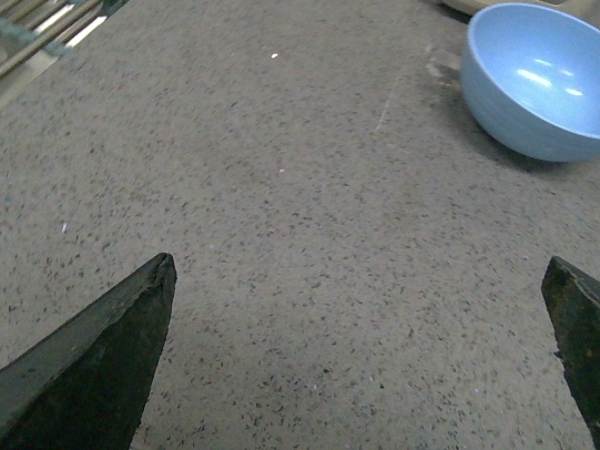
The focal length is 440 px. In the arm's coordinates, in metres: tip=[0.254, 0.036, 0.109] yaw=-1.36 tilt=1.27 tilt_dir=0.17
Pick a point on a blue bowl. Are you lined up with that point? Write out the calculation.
Blue bowl: pixel (551, 87)
Where the gripper would land if lowered vertically: (288, 422)
Gap right in the picture ≈ 0.195 m
Gap up in the picture ≈ 0.246 m
Picture right, in the arm's axes = (cos(yaw), sin(yaw)) = (cos(-1.36), sin(-1.36)) = (0.209, -0.978)
Picture up, in the arm's axes = (-sin(yaw), cos(yaw)) = (0.978, 0.209)
Move = gap right × picture right + gap up × picture up = 0.195 × (0.209, -0.978) + 0.246 × (0.978, 0.209) = (0.281, -0.139) m
Target = tip + move = (0.254, 0.036) + (0.281, -0.139) = (0.535, -0.103) m
Length of the move = √(0.281² + (-0.139)²) = 0.313 m
Lined up (within 0.02 m)? 0.313 ≥ 0.02, so no
